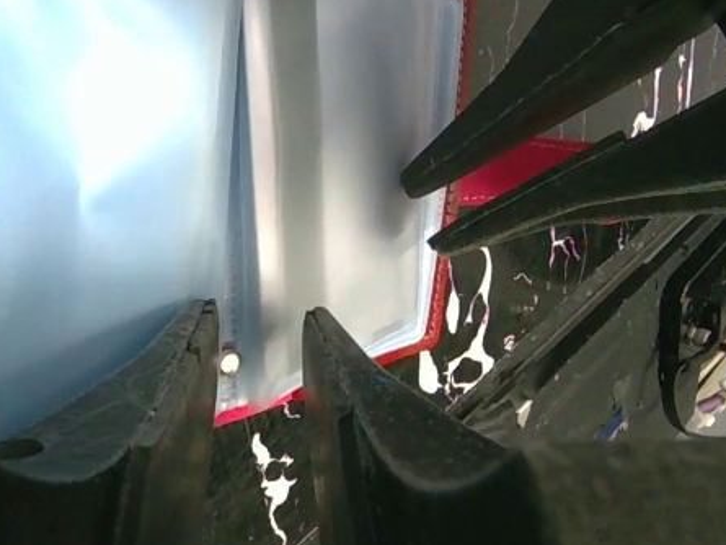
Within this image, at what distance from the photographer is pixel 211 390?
5.44 inches

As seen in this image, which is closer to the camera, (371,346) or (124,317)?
(124,317)

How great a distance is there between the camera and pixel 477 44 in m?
0.202

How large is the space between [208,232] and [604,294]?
22.5 centimetres

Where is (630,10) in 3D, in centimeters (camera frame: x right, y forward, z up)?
(4.4, 12.0, 4.3)

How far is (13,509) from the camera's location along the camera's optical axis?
4.2cm

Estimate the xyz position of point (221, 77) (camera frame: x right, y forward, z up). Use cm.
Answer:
(-2.7, 13.2, 3.7)

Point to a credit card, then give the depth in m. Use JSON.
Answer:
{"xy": [340, 163], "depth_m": 0.163}

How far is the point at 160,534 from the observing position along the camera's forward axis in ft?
0.269

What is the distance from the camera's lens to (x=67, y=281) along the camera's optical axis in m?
0.115

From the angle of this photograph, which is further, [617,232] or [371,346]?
[617,232]

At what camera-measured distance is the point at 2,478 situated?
3.9 centimetres

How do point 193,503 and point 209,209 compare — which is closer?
point 193,503

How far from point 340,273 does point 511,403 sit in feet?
0.456

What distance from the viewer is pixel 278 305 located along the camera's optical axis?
0.522 ft

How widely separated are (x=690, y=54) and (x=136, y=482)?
318 mm

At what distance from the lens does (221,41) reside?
0.129 m

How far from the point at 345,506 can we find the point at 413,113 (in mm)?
118
